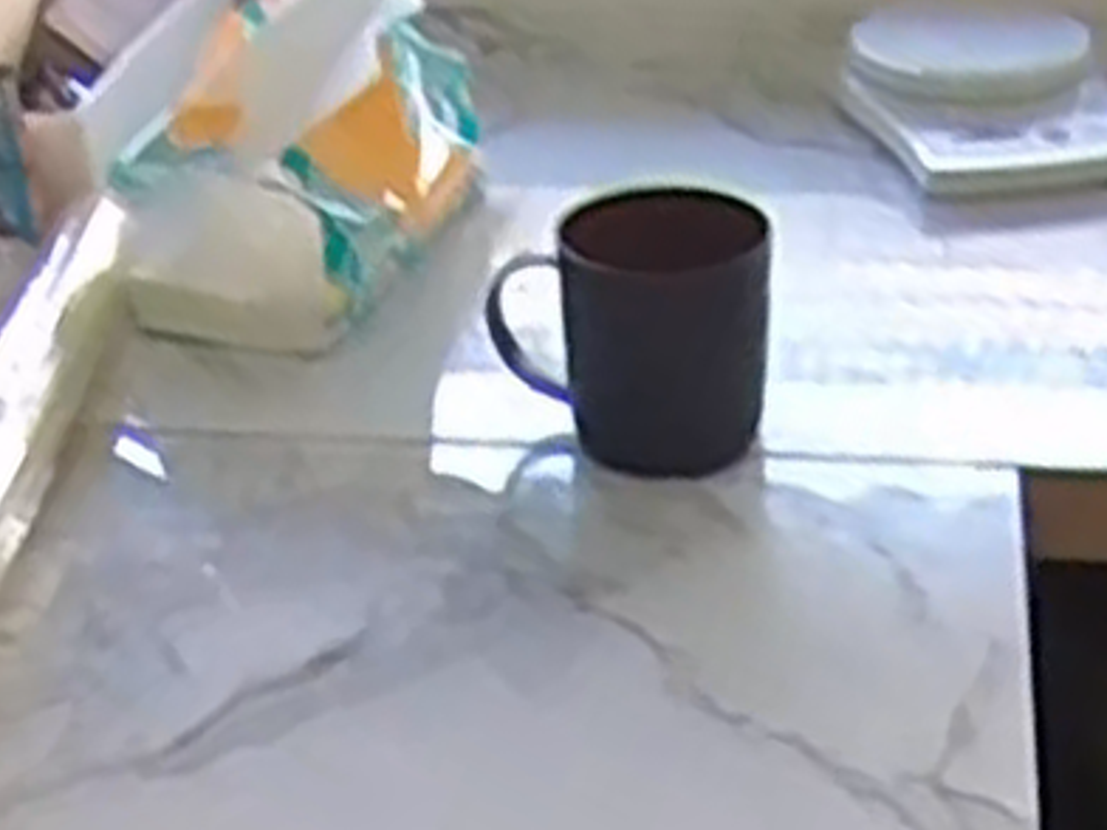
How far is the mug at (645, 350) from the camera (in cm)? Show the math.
Opposite edges: (636, 187), (634, 475)
Physical size ≈ 12.0 cm
Size in pixels = √((636 − 634)² + (475 − 187)²) = 288 px
Focal length ≈ 1990 px
Distance from the camera = focal length × physical size ÷ size in pixels = 1990 × 12.0 ÷ 288 = 82.9 cm
